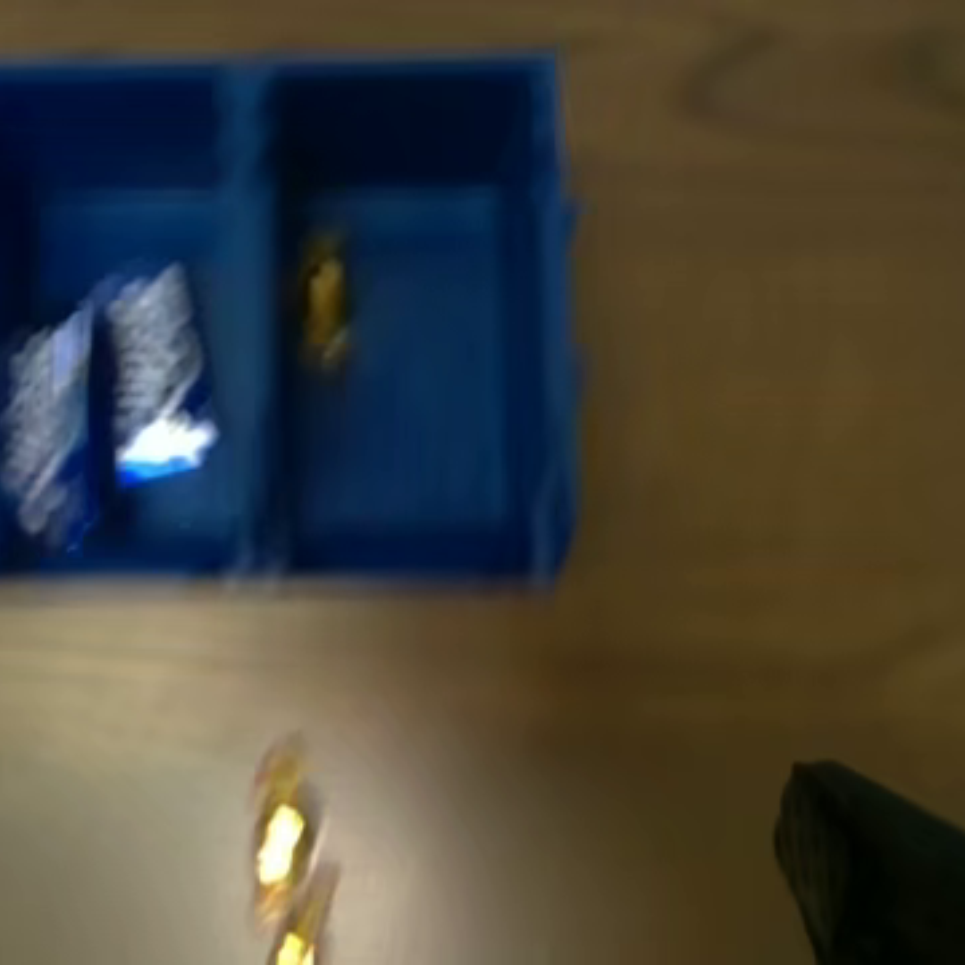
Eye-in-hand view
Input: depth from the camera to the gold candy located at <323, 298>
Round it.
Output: The camera is 34 cm from the gold candy located at <323, 298>.
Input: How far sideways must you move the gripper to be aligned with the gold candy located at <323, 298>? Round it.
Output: Roughly 3 cm left for the gold candy located at <323, 298>.
